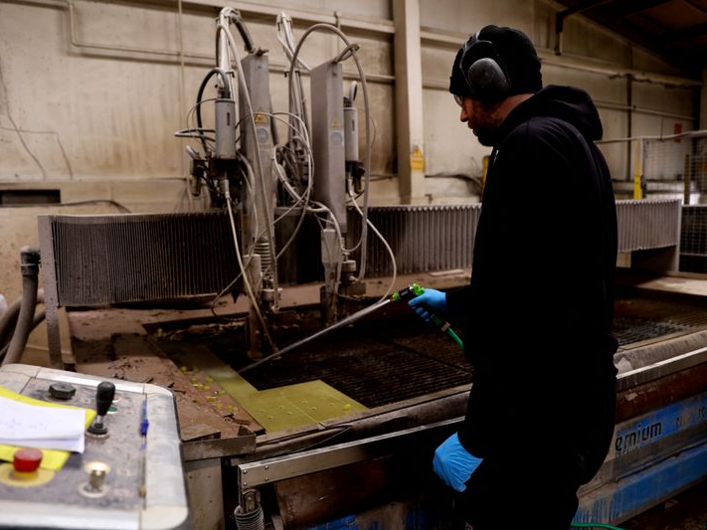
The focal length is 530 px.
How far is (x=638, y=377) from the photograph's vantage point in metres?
1.94

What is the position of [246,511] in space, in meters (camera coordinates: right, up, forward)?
(-0.25, -0.57, 1.21)

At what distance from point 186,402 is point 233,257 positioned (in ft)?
2.55

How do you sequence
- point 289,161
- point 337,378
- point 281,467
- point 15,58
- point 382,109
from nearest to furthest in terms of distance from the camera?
point 281,467, point 337,378, point 289,161, point 15,58, point 382,109

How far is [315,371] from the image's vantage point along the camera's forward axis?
6.52 feet

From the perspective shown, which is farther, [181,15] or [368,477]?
[181,15]

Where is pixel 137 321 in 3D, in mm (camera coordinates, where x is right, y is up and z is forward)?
(-1064, -280, 2597)

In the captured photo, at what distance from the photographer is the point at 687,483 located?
2277 mm

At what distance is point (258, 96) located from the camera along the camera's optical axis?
1944mm

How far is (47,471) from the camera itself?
24.7 inches

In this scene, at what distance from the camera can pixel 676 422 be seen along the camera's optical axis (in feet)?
7.20

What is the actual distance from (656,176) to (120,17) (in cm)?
697

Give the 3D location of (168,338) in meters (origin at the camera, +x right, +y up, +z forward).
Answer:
(-0.82, -0.33, 2.34)

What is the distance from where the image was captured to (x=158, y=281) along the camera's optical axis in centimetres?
201

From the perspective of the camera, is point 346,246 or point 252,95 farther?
point 346,246

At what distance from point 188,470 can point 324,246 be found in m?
0.94

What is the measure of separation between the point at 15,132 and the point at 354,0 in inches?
118

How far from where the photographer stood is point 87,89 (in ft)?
12.1

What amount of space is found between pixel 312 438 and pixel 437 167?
4.50m

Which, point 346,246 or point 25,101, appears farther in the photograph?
point 25,101

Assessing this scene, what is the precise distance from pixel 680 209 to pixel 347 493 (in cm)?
344

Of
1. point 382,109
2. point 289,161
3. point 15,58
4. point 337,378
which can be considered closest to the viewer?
point 337,378

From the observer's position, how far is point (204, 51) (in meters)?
4.07
